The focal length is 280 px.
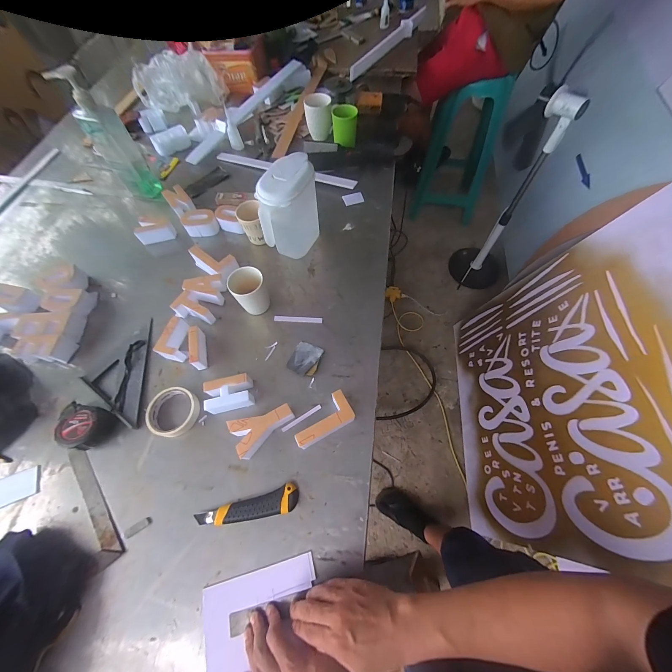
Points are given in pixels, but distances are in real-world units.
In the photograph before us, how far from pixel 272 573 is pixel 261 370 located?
0.34m

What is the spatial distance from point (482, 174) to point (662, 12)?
699 mm

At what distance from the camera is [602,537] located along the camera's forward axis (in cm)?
70.2

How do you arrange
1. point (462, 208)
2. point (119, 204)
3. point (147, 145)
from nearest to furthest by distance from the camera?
point (119, 204) < point (147, 145) < point (462, 208)

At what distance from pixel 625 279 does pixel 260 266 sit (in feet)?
3.14

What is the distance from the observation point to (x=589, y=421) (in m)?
0.77

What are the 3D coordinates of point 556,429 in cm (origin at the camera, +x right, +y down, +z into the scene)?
(66.4, 28.2, 85.6)

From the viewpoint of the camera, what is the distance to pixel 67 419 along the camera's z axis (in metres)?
0.52

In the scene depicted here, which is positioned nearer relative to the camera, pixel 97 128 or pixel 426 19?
pixel 97 128

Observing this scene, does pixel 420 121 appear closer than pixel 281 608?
No

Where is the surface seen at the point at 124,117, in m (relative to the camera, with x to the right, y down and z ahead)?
(-0.767, -0.791, 1.028)

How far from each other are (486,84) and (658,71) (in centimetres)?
57.2

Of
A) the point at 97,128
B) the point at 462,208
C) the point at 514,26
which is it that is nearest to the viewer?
the point at 97,128

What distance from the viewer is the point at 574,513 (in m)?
0.77

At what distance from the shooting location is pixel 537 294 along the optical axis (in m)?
1.02

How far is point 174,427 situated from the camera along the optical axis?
551 mm

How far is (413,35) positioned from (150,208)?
1344 millimetres

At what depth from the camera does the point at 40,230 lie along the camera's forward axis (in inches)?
30.89

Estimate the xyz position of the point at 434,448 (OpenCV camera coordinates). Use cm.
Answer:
(41.9, 47.7, 120.7)

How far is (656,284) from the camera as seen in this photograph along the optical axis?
0.69 metres

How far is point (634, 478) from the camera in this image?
663 millimetres

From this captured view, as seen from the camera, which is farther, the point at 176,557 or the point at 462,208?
the point at 462,208

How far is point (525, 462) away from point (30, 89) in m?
2.83
